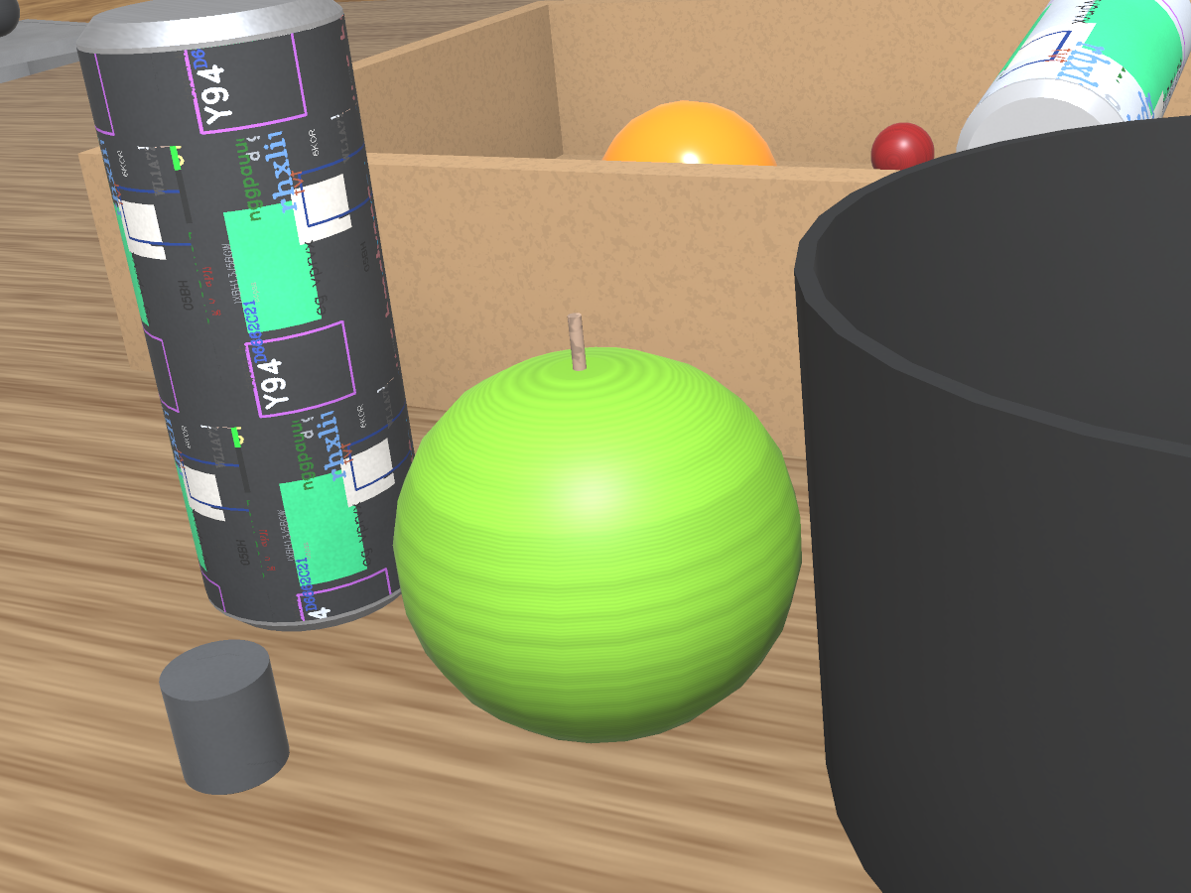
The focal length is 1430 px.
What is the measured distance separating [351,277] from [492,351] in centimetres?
12.0

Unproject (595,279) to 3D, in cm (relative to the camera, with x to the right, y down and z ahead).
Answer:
(0.0, -4.5, 38.8)

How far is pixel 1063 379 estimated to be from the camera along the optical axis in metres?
0.306

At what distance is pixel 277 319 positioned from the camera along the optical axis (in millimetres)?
289

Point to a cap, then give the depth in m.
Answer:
(225, 716), 0.264 m

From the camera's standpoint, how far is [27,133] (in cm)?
91.5

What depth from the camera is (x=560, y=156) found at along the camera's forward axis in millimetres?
708

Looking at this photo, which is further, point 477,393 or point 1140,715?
point 477,393

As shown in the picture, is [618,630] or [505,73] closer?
[618,630]

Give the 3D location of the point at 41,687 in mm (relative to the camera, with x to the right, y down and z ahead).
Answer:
(-121, 52, 312)

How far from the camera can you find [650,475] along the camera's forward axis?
23.9cm

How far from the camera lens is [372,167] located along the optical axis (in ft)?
1.338

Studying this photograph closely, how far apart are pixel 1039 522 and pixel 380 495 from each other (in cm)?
17.6

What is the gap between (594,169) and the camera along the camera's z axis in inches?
14.89

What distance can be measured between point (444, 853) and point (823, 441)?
0.101m

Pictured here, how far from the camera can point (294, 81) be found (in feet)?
0.904

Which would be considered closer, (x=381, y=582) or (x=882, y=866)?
(x=882, y=866)
